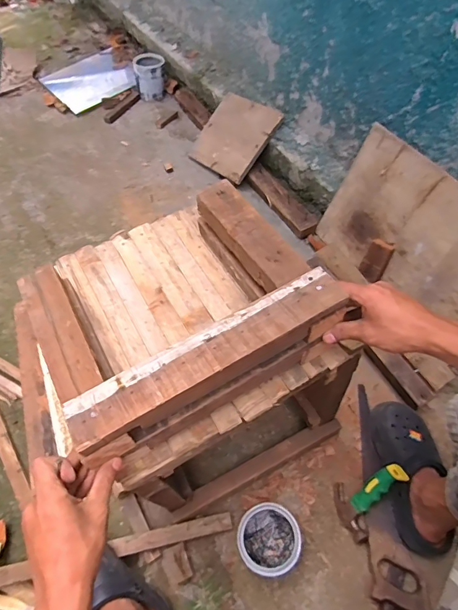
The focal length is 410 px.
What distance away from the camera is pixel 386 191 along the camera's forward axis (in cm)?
100.9

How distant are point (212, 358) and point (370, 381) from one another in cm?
63.7

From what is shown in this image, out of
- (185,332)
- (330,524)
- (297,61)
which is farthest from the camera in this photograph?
(297,61)

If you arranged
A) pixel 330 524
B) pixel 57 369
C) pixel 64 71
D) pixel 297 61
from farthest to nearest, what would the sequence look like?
pixel 64 71 → pixel 297 61 → pixel 330 524 → pixel 57 369

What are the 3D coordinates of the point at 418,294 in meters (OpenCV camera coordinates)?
(0.466, -0.027, 1.012)

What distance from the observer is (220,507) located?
85.9cm

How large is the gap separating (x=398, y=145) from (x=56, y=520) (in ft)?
3.256

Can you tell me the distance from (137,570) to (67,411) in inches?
21.78

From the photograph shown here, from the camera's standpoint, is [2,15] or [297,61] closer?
[297,61]

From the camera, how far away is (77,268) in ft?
2.223

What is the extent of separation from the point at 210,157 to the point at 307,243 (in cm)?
45.6

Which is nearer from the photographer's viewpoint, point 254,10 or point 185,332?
point 185,332

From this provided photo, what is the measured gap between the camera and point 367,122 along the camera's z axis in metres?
1.024

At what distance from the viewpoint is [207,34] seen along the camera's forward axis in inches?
56.63

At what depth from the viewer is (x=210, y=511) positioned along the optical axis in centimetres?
84.8

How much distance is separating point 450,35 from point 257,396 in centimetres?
73.7

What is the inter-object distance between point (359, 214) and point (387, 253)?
0.132 metres

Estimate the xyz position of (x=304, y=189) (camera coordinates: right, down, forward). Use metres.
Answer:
(0.226, -0.349, 1.238)

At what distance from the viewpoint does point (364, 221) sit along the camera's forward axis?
1080 millimetres

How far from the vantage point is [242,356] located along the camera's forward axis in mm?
446

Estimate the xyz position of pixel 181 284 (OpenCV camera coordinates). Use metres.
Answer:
(-0.076, -0.032, 0.650)

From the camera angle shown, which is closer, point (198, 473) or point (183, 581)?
point (183, 581)

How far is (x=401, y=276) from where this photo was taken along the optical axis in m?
1.043
